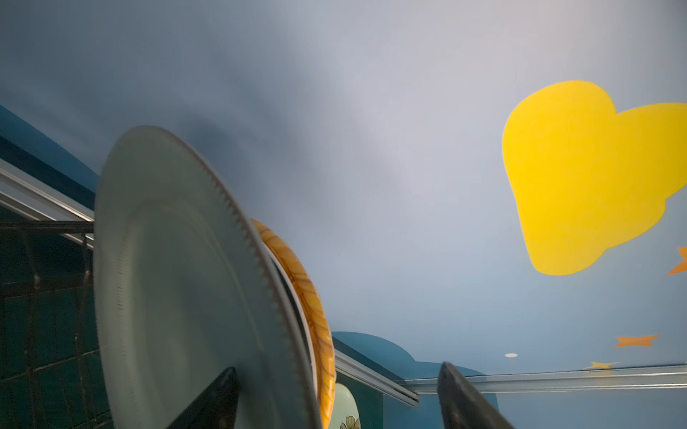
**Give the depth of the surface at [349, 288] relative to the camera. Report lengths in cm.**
39.6 cm

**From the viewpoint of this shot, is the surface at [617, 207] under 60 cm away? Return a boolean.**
True

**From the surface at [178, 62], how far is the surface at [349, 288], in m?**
0.326 m

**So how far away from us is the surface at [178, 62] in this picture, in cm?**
18.1 cm

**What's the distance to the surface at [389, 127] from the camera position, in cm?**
19.7 cm

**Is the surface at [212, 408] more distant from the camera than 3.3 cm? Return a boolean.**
True

